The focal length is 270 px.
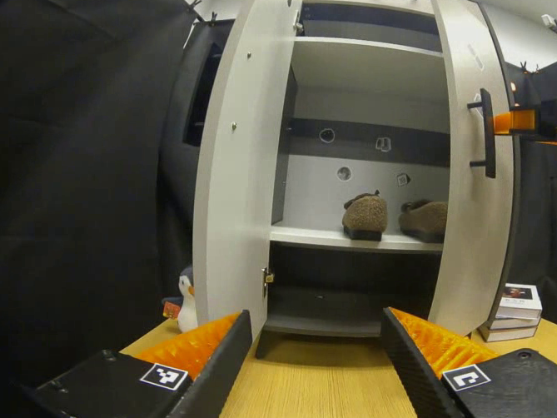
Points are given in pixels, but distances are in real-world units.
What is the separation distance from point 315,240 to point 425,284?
1.460ft

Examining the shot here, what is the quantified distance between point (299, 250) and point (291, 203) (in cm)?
14.6

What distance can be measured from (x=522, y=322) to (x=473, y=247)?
444 mm

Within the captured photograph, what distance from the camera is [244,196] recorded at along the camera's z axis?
31.6 cm

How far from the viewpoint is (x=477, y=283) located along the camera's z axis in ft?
0.962

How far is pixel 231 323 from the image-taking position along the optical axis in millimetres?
140

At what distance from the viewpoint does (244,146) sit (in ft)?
0.962

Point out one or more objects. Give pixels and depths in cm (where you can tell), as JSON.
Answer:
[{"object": "small penguin toy", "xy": [184, 300]}, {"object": "shoe cabinet", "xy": [370, 93], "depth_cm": 64.0}, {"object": "black handle", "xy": [489, 134], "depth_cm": 24.3}, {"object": "wooden table", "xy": [311, 410]}, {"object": "white shelf", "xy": [328, 237], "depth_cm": 44.5}]

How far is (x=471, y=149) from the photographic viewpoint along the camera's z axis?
253 mm

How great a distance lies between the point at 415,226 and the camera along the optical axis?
1.483 feet

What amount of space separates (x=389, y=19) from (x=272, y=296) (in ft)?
2.705

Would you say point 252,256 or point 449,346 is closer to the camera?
point 449,346

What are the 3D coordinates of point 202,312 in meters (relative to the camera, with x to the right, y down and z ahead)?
(-0.075, 0.110, 0.228)

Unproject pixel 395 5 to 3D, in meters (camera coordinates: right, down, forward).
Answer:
(0.233, -0.521, 0.384)

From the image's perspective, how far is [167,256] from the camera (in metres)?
0.983

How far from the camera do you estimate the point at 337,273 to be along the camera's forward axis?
695 mm

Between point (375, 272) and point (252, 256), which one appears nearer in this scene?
point (252, 256)

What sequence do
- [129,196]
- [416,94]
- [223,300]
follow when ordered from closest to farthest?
[223,300]
[416,94]
[129,196]
